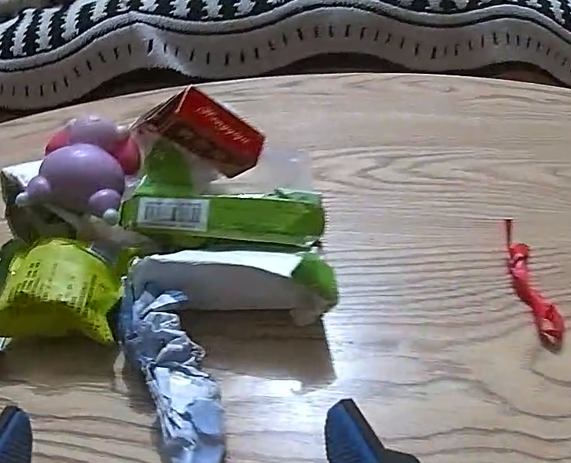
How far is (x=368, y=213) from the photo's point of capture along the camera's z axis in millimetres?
323

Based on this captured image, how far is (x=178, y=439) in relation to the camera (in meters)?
0.166

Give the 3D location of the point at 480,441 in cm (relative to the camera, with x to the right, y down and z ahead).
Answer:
(9.9, 9.4, 19.4)

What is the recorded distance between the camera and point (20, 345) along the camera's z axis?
9.56 inches

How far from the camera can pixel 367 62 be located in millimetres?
917

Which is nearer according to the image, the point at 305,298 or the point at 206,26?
the point at 305,298

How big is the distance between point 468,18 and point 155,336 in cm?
94.1

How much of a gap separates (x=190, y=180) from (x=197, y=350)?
94mm

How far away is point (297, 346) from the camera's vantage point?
0.789 ft

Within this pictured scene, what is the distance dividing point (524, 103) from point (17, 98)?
96.5 cm

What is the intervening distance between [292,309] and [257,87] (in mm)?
321

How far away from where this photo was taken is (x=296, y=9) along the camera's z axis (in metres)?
0.853

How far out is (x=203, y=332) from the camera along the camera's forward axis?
0.249m

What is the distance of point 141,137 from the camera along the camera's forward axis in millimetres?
269

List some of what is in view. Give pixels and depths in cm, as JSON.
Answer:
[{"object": "purple toy", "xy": [80, 174], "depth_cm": 24.8}, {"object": "green box", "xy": [223, 216], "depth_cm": 24.1}, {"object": "small red twisted scrap", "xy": [547, 317], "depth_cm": 24.0}, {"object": "white pouch", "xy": [231, 281], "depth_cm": 23.6}, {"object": "crumpled blue-and-white wrapper", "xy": [179, 403], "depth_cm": 18.2}, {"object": "red carton", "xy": [204, 132], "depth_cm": 25.2}]

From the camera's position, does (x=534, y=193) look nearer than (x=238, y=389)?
No

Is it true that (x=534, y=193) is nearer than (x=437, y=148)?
Yes

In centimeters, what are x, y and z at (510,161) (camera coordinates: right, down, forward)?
(20.0, -6.5, 37.5)
